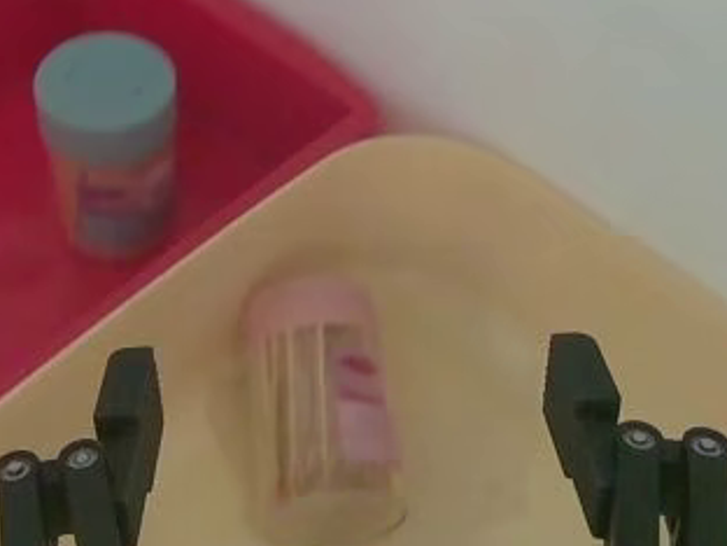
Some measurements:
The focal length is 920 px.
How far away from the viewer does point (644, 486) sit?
14.8cm

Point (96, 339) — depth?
26.2cm

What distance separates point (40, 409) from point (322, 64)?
17.4cm

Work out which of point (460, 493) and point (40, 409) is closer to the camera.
point (40, 409)

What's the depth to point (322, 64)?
35.4cm

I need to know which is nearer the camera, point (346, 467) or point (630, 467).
point (630, 467)

